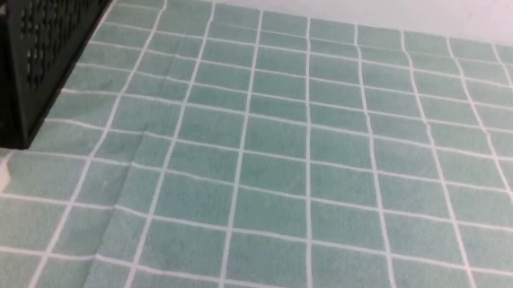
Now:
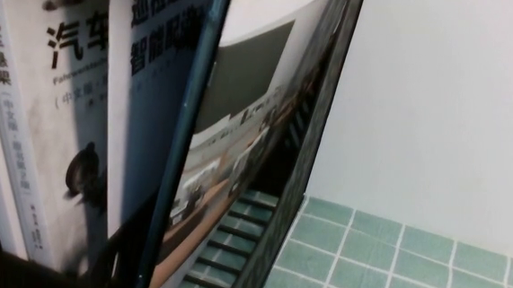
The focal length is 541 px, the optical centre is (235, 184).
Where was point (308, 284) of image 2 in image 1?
[126, 51]
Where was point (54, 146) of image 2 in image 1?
out of view
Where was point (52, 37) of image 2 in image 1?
out of view
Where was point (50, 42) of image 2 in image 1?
out of view
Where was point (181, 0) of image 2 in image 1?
out of view
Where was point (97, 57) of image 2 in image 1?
out of view
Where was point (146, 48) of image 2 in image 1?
out of view
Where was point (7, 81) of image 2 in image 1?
out of view
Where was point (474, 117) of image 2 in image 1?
out of view
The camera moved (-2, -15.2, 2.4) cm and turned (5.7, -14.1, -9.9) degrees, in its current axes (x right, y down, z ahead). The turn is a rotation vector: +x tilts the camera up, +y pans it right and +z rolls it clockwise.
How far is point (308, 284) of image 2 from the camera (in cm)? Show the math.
In image 1: (126, 51)
Lens distortion: small
With the camera's turn undone = (126, 51) rotated by (-5.7, 14.1, 9.9) degrees = (280, 104)
Disparity in y = 104 − 284 = -180 px
Pixels from centre = 104 − 184 = -80 px
Depth = (focal length × move down − pixels from centre × move ahead) / disparity = (541 × (-15.2) − (-80) × 2.4) / (-180) = (-8223.2 − (-192)) / (-180) = -8031.2 / (-180) = 44.6 cm
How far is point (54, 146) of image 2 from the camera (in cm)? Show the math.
In image 1: out of view, so can't triangulate
Depth ≈ 29.0 cm
